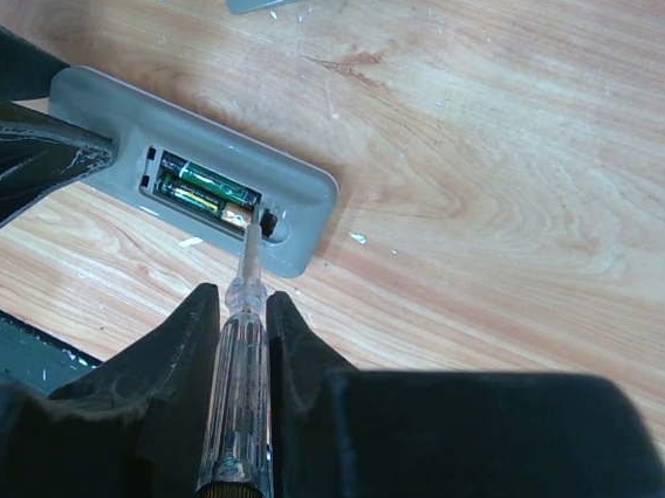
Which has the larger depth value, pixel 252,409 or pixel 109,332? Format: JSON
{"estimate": "pixel 109,332"}
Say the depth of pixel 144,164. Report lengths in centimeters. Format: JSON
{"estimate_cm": 20.0}
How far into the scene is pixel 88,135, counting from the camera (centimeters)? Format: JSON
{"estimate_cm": 17.9}
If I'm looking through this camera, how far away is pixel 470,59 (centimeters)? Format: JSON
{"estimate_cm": 18.4}
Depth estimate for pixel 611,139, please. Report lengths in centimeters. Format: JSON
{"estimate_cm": 18.7}
